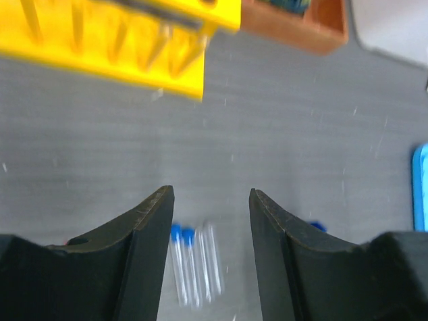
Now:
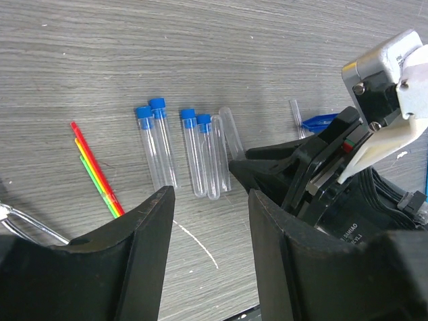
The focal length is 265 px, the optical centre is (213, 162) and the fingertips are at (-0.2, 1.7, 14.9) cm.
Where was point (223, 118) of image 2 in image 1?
[207, 231]
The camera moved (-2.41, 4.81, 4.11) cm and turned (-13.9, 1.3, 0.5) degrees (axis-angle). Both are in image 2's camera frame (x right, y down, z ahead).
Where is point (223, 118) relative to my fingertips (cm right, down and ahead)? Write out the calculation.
Match in image 1: (207, 231)
Lens distortion: small
Corrected for the turn = (207, 231) rotated by (13.9, -1.3, -0.5) degrees = (202, 165)
Parallax in y = 165 − 118 = 47 px
Pixels from centre = 165 − 162 = 3 px
Depth = (focal length × move down − pixels from centre × move ahead) / parallax = (265 × 4.81 − 3 × 4.11) / 47 = (1274.65 − 12.33) / 47 = 1262.32 / 47 = 26.9 cm
Right of the camera = (x − centre x) × depth / focal length = (223 − 213) × 26.9 / 265 = 1.0 cm
Down from the camera = (y − centre y) × depth / focal length = (118 − 162) × 26.9 / 265 = -4.5 cm
From the fingertips = (right, down, depth) − fingertips = (1.0, -4.5, 26.9) − (-0.2, 1.7, 14.9) = (1.2, -6.2, 12.0) cm
If I closed now, would that point be between the fingertips? no
